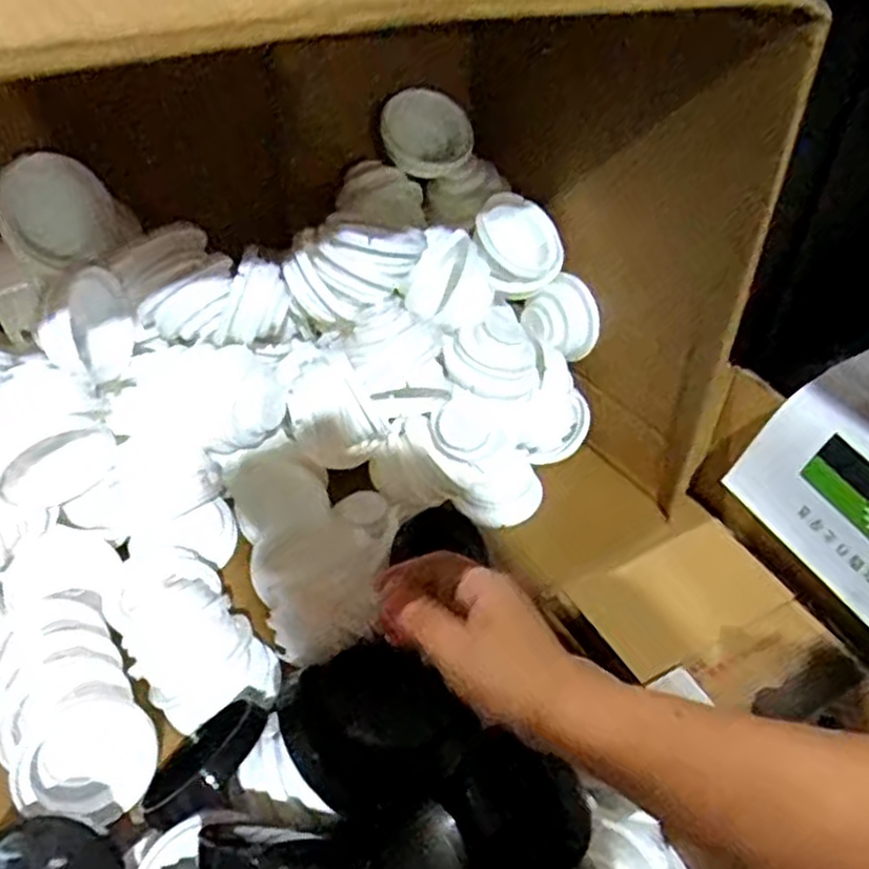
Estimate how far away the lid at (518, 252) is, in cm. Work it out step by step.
Edges: (499, 193), (538, 291)
Real span ≈ 9.0 cm
Span in the image = √((538 − 499)² + (291 − 193)²) = 105 px
Focal length ≈ 780 px
Distance from the camera = focal length × real span ÷ span in the image = 780 × 9.0 ÷ 105 = 66.9 cm
